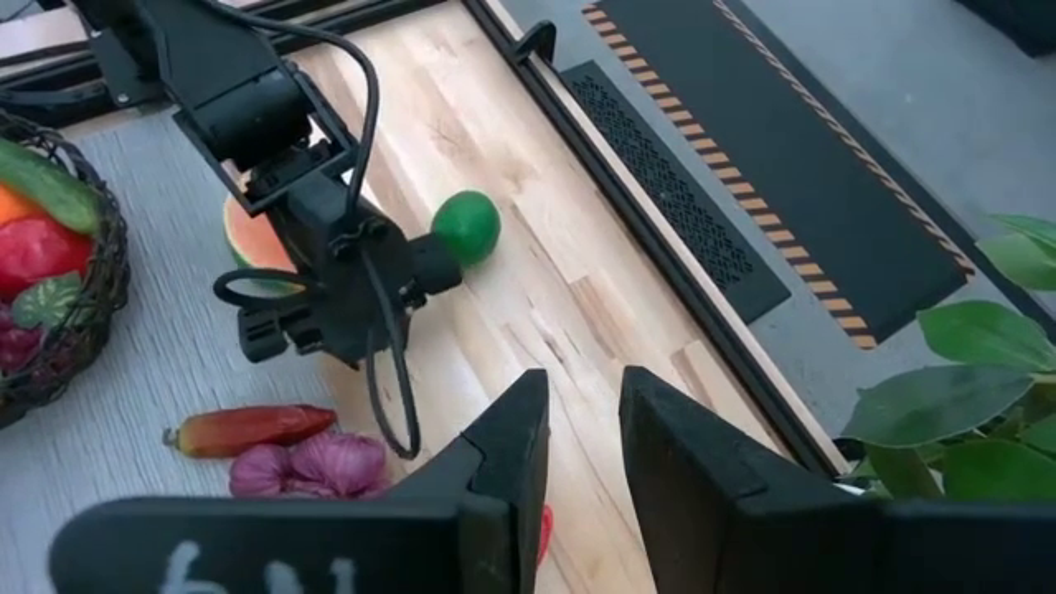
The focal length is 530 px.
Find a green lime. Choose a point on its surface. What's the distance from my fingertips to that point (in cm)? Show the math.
Where the fingertips would meet: pixel (585, 390), depth ≈ 10.9 cm
Green lime: pixel (466, 226), depth ≈ 51.9 cm
Ahead = object depth - fingertip depth = 51.9 - 10.9 = 41.0 cm
Right of the fingertips ≈ -7.6 cm
Down from the fingertips ≈ -9.0 cm
Total distance = √(ahead² + right² + down²) = √(41.0² + (-7.6)² + (-9.0)²) = 42.7 cm
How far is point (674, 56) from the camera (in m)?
1.832
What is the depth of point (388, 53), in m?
0.668
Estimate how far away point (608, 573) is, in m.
0.460
